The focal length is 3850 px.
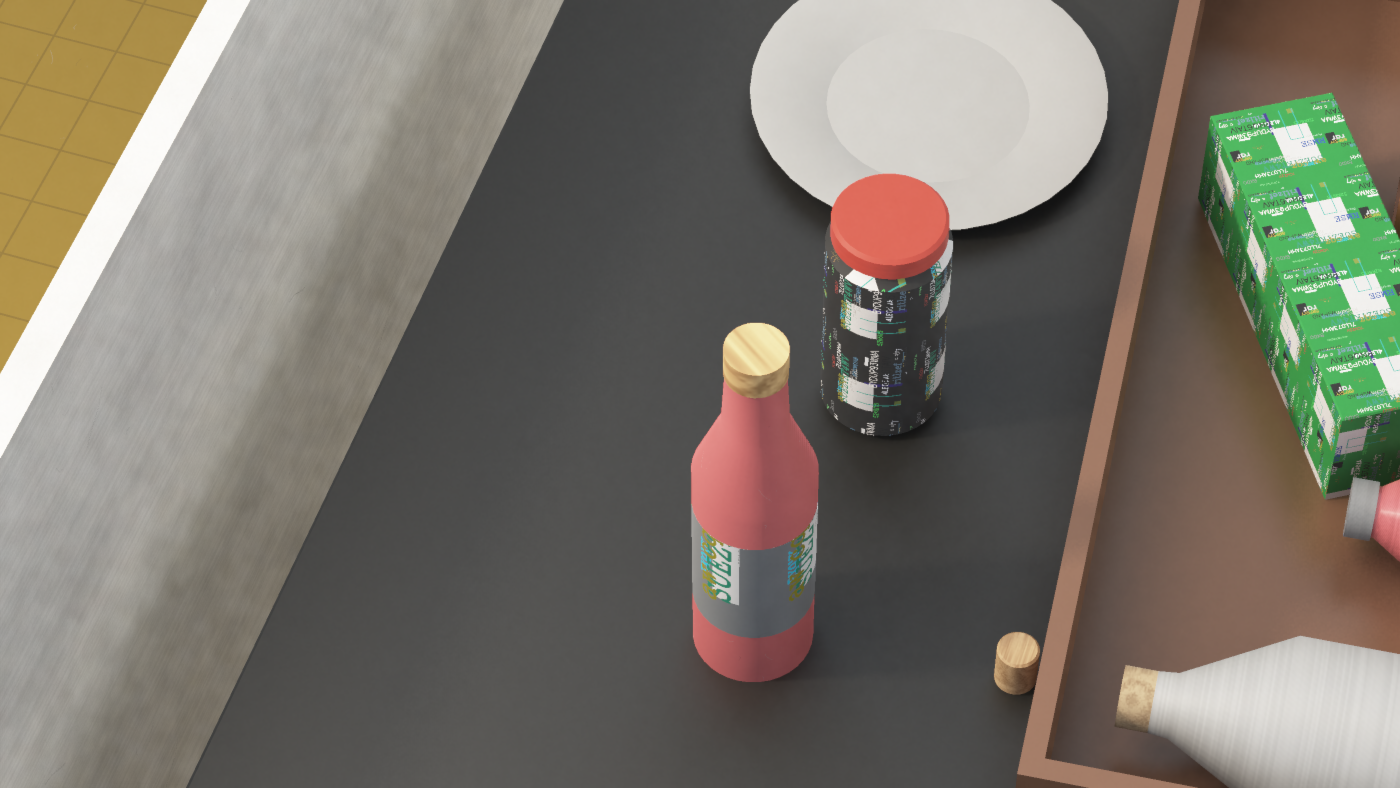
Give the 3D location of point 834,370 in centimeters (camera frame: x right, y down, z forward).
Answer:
(6.8, -1.2, 196.0)

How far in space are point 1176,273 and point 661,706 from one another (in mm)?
383

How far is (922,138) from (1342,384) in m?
0.304

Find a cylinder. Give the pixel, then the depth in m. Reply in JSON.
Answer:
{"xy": [1016, 663], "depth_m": 1.876}

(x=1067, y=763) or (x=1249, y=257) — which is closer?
(x=1067, y=763)

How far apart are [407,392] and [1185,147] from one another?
1.471 feet

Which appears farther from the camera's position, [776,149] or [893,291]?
[776,149]

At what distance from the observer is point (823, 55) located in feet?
7.014

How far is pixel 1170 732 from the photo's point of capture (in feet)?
5.988

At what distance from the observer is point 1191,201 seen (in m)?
2.080

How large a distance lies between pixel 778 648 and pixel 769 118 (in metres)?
0.353

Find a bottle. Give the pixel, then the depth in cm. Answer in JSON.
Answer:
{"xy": [754, 518], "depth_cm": 179.0}

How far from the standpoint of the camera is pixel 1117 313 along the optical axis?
1.943 metres

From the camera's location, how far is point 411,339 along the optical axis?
203.0cm

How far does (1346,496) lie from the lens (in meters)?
1.963

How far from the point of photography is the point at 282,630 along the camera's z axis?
1.921 m

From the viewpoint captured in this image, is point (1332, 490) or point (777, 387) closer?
point (777, 387)

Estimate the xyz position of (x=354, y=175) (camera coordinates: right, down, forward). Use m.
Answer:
(-0.193, -0.122, 2.157)

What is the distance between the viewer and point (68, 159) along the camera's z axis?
298.5 cm
